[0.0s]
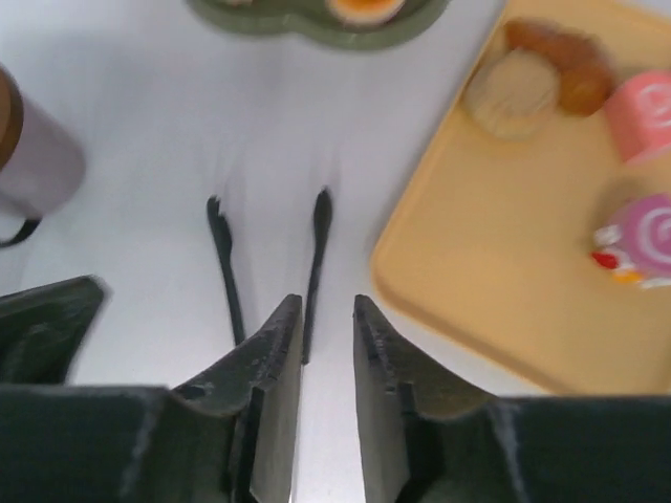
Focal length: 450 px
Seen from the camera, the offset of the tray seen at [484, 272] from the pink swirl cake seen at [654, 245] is 10cm to the left, 2cm down and 3cm forward.
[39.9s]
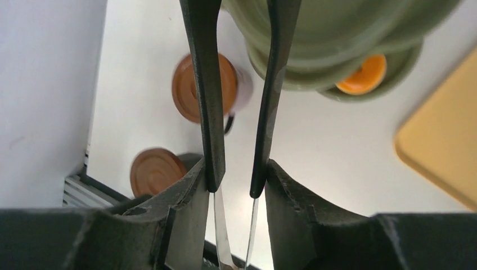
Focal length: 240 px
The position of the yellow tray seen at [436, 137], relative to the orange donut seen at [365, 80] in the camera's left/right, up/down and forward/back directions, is 10cm to the right, 8cm down and 0cm forward.
